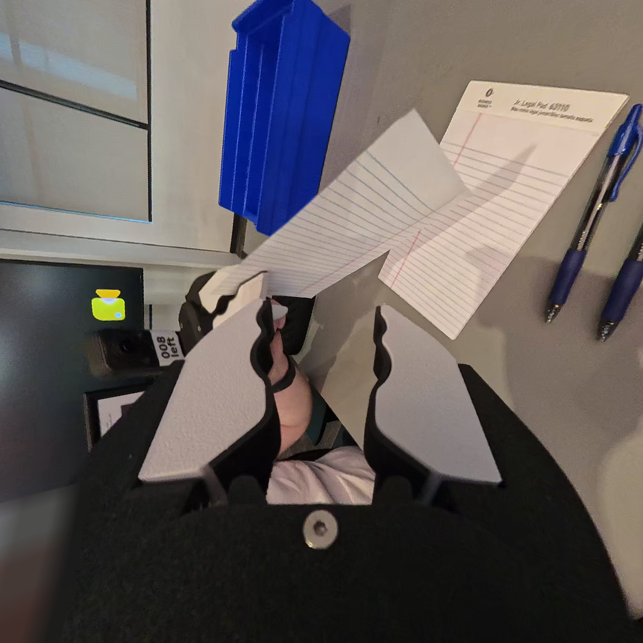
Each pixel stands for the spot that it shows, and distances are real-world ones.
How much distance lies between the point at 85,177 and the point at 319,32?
265.6 cm

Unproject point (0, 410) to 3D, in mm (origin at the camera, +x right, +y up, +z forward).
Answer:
(-1621, -452, 1457)

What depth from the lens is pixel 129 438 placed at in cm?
6.6

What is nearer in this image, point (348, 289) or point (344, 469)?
point (348, 289)

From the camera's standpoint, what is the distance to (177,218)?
2610 mm

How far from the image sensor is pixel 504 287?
25.3 centimetres

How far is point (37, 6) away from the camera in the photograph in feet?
5.82

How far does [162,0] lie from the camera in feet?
6.50

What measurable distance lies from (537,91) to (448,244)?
0.416 feet

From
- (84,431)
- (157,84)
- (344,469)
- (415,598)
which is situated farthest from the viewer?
(157,84)

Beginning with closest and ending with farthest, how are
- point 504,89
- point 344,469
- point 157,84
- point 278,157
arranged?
point 504,89
point 278,157
point 344,469
point 157,84

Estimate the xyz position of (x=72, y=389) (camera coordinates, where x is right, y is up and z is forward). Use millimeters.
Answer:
(-1364, -372, 1581)

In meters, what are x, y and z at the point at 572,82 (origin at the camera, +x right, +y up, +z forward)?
(0.181, 0.172, 0.212)

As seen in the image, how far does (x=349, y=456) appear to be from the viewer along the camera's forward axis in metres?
0.53

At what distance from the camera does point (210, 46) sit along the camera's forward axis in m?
2.19

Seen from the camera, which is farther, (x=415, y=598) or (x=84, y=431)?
(x=84, y=431)

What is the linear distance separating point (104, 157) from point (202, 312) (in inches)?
107.95

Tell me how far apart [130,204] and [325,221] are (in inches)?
113.12

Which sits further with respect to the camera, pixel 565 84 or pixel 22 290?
pixel 22 290

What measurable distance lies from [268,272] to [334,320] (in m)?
0.24

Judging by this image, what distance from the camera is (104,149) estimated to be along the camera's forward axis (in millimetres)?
2193

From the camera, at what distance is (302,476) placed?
467 millimetres

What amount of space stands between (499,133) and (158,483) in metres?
0.33
